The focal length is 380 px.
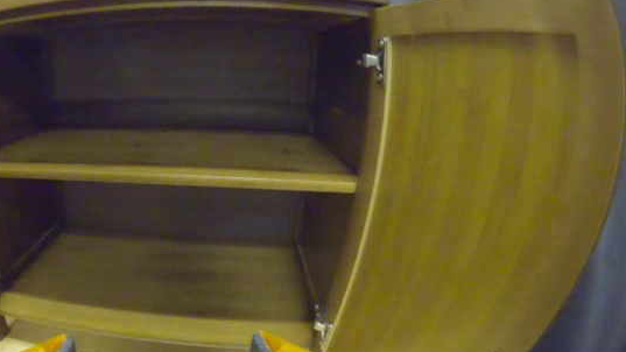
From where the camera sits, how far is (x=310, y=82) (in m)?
0.71

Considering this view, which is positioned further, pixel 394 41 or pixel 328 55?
pixel 328 55

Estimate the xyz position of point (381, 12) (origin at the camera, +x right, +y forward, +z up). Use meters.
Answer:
(0.089, 0.356, 0.189)

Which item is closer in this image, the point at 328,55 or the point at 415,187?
the point at 415,187

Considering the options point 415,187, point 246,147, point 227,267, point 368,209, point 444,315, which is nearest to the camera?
point 444,315

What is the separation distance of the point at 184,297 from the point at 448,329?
45.7cm

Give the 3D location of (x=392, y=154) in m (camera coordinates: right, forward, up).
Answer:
(0.082, 0.374, 0.025)

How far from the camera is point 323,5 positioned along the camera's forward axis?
36.3cm

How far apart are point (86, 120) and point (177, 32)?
0.28 metres

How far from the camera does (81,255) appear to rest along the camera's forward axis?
614 mm

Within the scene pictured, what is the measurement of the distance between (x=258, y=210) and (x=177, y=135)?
27.3cm

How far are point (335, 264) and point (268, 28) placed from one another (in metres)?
0.49

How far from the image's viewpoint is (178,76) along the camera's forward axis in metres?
0.66

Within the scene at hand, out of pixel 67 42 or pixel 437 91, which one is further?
pixel 67 42

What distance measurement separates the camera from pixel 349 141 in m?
0.49

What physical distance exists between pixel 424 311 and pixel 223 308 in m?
0.38

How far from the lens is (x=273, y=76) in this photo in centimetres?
69.6

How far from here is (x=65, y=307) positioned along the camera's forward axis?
1.502ft

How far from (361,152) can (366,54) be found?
128mm

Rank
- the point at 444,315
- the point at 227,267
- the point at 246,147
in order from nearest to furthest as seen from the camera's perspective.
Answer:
the point at 444,315 < the point at 246,147 < the point at 227,267

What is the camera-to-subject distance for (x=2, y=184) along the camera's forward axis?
0.45m

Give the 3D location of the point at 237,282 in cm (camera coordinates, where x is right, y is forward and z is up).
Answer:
(-12.9, 64.0, -22.0)

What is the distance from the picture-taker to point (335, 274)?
0.49m
